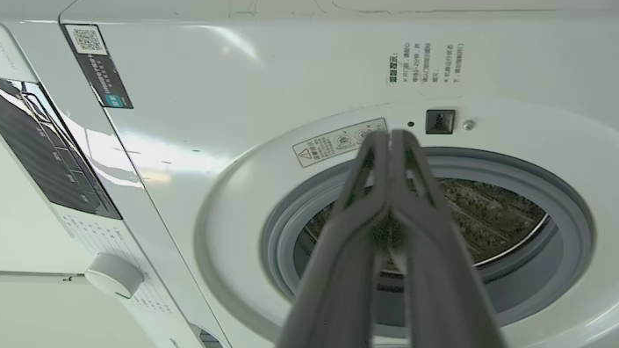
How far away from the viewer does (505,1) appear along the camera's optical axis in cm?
24.2

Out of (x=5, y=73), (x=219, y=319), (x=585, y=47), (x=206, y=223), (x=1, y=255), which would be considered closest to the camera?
(x=585, y=47)

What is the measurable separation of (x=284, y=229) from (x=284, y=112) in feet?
0.527

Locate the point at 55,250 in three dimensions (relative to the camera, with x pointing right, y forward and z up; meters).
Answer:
(-0.818, 1.596, -0.240)

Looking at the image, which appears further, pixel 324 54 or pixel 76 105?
pixel 76 105

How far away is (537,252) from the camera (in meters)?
0.513

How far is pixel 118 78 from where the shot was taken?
313mm

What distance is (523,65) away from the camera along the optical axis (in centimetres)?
25.4

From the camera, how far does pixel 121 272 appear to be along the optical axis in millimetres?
501

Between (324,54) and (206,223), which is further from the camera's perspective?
(206,223)

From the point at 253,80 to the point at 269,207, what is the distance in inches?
6.19

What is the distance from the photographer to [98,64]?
30.7 centimetres

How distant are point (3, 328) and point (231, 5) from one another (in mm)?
1731

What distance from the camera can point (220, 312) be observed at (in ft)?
1.798

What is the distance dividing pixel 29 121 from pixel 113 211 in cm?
10.5

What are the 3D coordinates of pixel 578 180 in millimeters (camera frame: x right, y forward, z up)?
(233, 348, -8)

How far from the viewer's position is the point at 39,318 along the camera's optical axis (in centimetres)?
161.0

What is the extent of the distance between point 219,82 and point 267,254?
22.5 cm

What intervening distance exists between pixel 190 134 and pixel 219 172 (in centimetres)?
4.3

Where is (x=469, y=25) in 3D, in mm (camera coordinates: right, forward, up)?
(95, 241, 88)

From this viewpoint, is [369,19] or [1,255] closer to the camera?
[369,19]

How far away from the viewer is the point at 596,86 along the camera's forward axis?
0.256 meters

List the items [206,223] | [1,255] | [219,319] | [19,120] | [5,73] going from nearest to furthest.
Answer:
1. [5,73]
2. [19,120]
3. [206,223]
4. [219,319]
5. [1,255]
